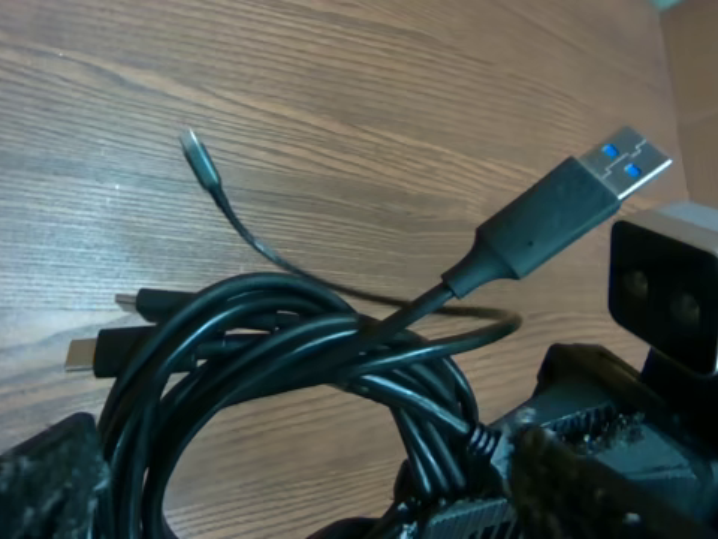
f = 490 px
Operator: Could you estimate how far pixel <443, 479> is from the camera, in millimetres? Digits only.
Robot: 147
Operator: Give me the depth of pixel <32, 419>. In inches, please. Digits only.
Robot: 9.7
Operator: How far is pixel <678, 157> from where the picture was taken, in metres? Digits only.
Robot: 0.864
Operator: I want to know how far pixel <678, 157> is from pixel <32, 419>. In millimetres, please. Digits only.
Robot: 979
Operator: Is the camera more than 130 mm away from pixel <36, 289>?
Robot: Yes.
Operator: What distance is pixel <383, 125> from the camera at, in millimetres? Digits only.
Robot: 444
